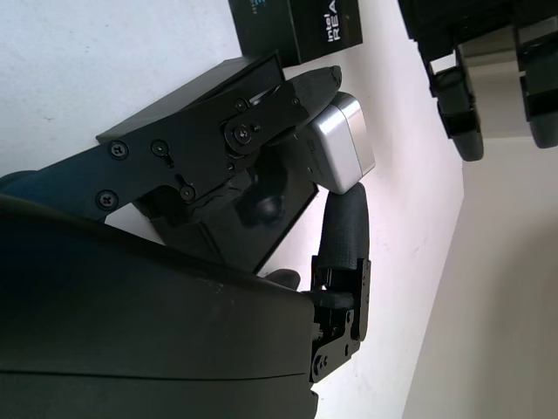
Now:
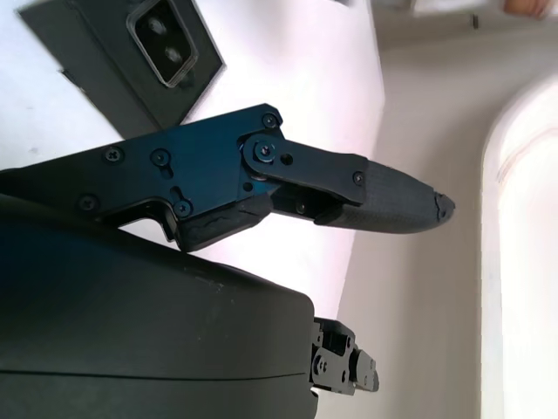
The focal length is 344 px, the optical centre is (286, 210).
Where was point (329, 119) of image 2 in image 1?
[403, 228]
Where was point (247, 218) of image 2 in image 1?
on the gripper
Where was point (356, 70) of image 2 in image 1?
[434, 174]
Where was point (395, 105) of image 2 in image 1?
[467, 207]
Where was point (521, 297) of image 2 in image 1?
out of view
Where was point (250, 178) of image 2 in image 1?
moved
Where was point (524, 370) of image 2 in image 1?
out of view
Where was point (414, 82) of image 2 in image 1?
[490, 185]
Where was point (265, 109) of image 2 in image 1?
on the gripper
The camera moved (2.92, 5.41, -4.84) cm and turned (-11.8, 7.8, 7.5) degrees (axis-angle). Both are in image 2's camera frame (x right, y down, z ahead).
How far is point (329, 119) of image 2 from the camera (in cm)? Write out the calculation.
Same point in image 1: (403, 228)
Lens distortion: small
Without the rotation = (403, 228) rotated by (11.8, -7.8, -7.5) degrees = (351, 145)
Disparity in y = 145 − 119 = 26 px
Pixels from centre = 145 − 210 = -65 px
Depth = (focal length × move down − pixels from centre × move ahead) / disparity = (344 × 5.41 − (-65) × (-4.84)) / 26 = (1861.04 − 314.6) / 26 = 1546.44 / 26 = 59.5 cm
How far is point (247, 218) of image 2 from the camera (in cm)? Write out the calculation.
Same point in image 1: it moves with the camera, so can't triangulate
Depth by eye ≈ 8.7 cm
